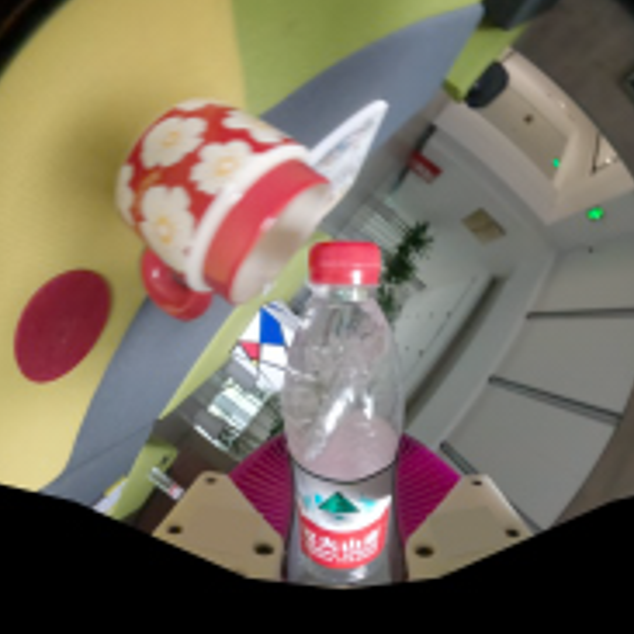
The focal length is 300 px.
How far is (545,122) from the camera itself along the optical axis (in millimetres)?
4378

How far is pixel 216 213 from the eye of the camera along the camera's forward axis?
0.105 meters

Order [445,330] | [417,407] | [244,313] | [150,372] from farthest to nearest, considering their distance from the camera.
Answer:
1. [445,330]
2. [417,407]
3. [244,313]
4. [150,372]

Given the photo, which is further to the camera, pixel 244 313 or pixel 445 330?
pixel 445 330

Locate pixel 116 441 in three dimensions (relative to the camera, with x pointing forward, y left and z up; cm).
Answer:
(47.0, 41.5, -25.1)

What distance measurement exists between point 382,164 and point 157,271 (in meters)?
3.849

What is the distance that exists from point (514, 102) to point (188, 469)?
9945 mm

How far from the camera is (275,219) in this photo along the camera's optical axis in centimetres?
11.1

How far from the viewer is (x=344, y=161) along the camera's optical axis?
0.548 metres

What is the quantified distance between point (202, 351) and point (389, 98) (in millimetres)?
709

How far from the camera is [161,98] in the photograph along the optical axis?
0.099 m

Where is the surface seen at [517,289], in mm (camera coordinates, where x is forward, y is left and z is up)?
(4525, -3551, 494)

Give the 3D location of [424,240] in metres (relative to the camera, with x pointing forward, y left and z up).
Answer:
(6.100, -2.288, 1.649)

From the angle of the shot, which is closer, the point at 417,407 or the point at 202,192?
the point at 202,192

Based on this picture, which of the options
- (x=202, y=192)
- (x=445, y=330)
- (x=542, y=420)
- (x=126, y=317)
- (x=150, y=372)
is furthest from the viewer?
(x=445, y=330)

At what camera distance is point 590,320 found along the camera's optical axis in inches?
100.31

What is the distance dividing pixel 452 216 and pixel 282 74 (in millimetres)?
6058

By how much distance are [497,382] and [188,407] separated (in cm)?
404.6

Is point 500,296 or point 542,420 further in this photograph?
point 500,296

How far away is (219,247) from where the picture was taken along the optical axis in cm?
11.1

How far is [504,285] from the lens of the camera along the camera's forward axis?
5385 mm

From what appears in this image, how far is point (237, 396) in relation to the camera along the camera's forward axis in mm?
5286

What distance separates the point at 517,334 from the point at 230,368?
13.861 ft
